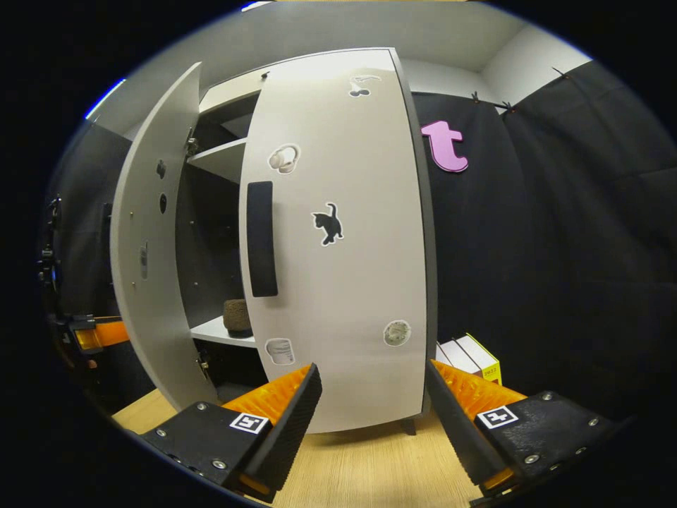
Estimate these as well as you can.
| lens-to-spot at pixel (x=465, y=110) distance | 0.766 metres. |
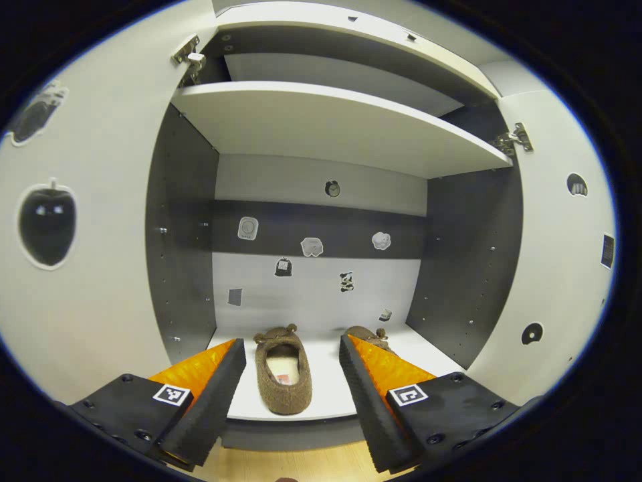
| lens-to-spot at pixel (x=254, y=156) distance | 0.408 metres. |
